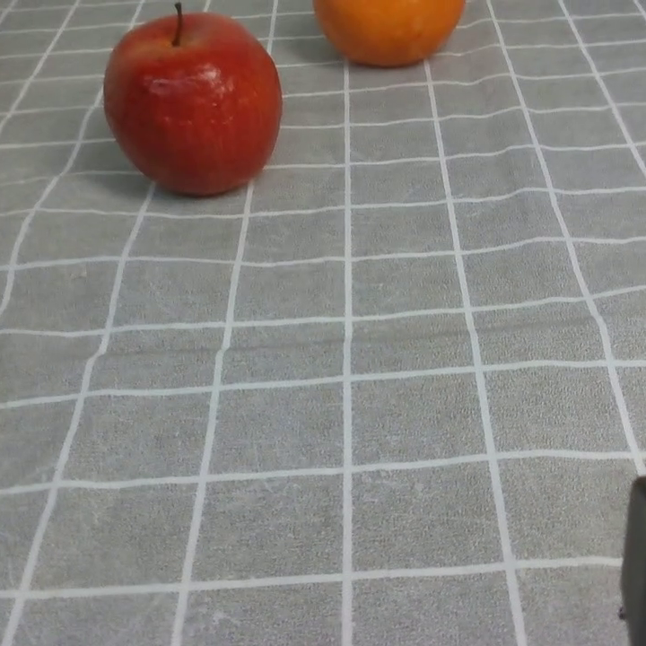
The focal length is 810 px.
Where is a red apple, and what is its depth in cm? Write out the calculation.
Location: (195, 100)
Opposite edges: (120, 146), (271, 59)
Size in pixels = sqrt((271 - 120)^2 + (146 - 59)^2) = 174 px
Actual size ≈ 7.9 cm
Distance = focal length * actual size / size in pixels = 810 * 7.9 / 174 = 36.8 cm
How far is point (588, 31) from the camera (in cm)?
50.0
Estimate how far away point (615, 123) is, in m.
0.42
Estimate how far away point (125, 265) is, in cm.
35.1
